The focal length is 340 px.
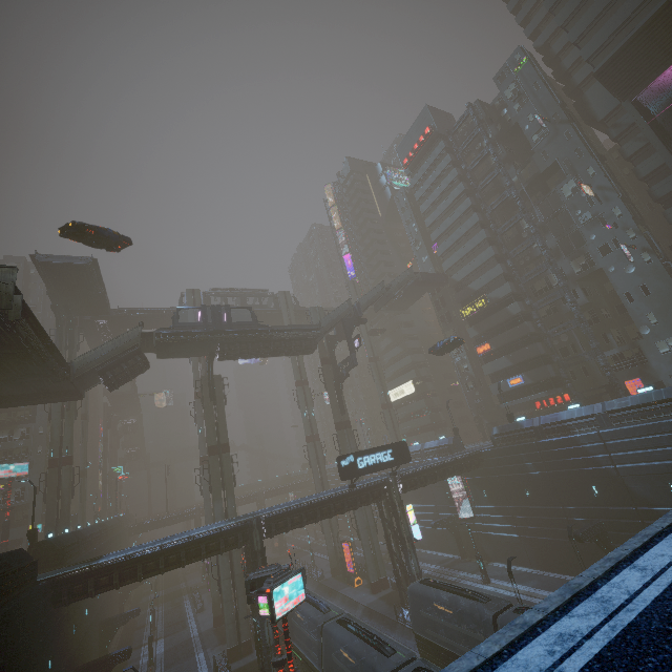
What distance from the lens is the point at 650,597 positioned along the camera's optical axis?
173 inches

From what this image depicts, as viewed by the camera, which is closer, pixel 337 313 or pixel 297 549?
pixel 337 313

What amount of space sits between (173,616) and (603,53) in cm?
8455

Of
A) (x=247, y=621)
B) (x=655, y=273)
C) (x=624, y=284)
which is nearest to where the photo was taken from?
(x=247, y=621)

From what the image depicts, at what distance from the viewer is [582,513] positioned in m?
30.0

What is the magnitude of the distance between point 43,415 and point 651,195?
88527 millimetres

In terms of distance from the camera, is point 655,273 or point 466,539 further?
point 466,539

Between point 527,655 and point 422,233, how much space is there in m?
64.4

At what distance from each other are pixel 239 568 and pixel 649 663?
125ft

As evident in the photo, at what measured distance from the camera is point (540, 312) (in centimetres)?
4512

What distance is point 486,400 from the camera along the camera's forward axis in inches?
2041

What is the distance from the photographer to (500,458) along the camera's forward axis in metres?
37.0

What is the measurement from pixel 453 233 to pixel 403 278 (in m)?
11.0

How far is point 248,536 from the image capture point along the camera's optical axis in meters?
26.1

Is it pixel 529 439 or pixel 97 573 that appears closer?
pixel 97 573

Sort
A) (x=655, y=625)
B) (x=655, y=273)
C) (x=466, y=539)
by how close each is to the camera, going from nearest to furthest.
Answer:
(x=655, y=625)
(x=655, y=273)
(x=466, y=539)

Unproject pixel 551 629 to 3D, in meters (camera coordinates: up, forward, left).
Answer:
(-3.76, 4.30, -2.76)

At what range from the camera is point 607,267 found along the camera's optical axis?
38.2 meters

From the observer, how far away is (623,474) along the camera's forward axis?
27.2 metres

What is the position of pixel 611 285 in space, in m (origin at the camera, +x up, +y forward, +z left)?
(6.33, 41.75, -34.25)

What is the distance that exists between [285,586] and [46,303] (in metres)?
69.7

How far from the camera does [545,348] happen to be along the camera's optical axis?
141ft

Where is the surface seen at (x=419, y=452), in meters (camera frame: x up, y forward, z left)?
(-17.03, 49.31, -12.25)
